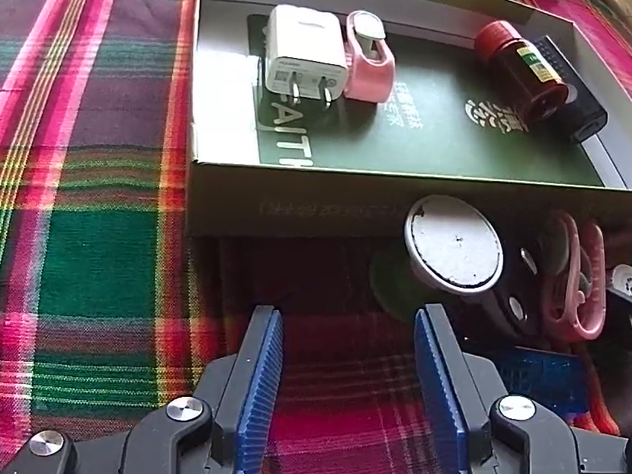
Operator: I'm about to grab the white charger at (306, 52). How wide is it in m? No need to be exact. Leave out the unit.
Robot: 0.03
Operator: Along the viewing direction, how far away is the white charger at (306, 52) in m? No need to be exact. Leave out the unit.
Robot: 0.19
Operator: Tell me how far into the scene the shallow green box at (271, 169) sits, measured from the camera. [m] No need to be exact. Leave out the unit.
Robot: 0.13
